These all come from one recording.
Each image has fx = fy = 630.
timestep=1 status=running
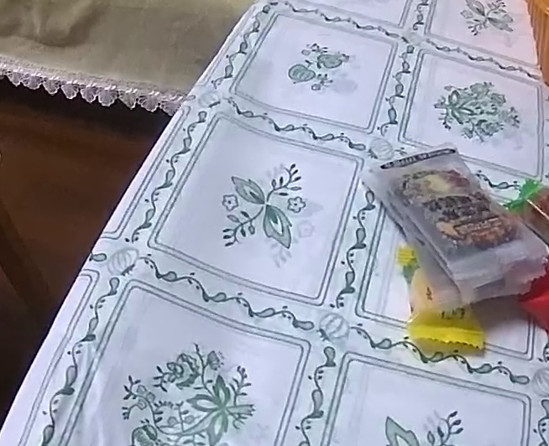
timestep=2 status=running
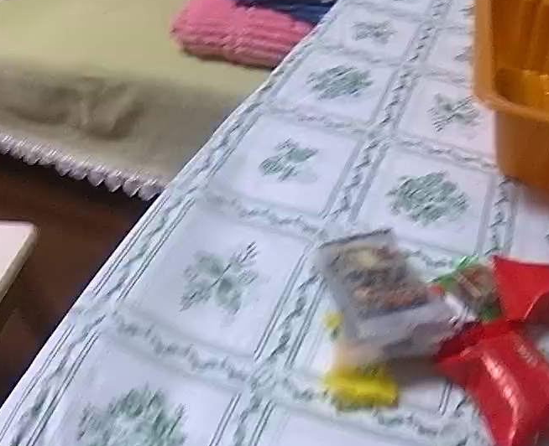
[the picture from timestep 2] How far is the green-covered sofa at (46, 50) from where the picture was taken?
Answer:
1313mm from the camera.
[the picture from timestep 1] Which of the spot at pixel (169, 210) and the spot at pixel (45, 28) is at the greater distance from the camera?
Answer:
The spot at pixel (45, 28).
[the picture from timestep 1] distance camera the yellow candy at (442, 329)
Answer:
I'd estimate 235mm.
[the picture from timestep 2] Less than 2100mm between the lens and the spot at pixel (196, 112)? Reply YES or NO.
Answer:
YES
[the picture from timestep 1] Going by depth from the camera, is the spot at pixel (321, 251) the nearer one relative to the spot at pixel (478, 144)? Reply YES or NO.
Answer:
YES
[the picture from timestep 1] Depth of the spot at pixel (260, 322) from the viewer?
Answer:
241mm, roughly.
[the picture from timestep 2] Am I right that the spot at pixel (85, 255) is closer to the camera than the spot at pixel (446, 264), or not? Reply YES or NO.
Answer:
NO
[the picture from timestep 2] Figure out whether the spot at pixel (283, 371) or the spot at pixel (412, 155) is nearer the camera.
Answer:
It's the spot at pixel (283, 371).
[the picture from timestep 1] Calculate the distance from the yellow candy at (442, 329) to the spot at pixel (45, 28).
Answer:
Straight line: 1213mm.
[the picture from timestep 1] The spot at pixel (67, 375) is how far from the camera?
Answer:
Estimated at 214mm.
